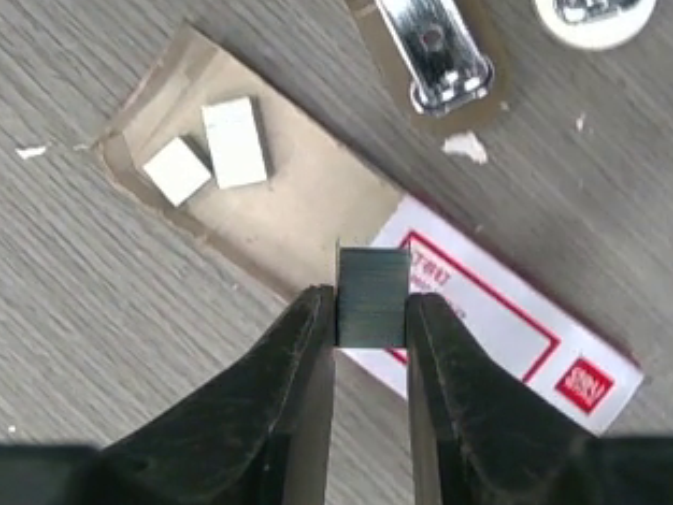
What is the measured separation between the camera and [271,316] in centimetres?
21.0

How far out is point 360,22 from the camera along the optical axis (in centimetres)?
19.0

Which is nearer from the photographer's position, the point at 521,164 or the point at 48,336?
the point at 521,164

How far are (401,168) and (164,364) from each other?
0.08 m

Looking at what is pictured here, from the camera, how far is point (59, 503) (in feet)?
0.12

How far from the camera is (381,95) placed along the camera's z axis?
198 mm

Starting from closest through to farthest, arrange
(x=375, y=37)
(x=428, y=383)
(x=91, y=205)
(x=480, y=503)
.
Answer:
(x=480, y=503) < (x=428, y=383) < (x=375, y=37) < (x=91, y=205)

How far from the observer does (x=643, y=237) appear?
19.6cm

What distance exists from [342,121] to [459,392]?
11.5 centimetres

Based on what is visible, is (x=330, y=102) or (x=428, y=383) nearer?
(x=428, y=383)

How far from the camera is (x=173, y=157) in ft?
0.66

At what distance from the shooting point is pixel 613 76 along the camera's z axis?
191 millimetres

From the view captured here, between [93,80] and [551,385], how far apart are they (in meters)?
0.13

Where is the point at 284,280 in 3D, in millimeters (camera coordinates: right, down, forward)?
(-12, 7, 207)

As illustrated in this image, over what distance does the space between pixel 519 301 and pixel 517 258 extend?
16 millimetres

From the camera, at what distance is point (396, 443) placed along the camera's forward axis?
0.21m

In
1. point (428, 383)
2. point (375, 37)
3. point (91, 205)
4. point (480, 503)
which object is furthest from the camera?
point (91, 205)

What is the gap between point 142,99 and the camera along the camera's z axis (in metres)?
0.20

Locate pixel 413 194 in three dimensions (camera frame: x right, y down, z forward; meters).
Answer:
(0.019, -0.014, 0.201)

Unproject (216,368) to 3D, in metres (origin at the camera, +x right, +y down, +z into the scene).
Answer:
(-0.030, 0.029, 0.214)

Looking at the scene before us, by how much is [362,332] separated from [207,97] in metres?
0.08

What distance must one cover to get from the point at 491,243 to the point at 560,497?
162 millimetres

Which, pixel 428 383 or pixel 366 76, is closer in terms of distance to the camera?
pixel 428 383
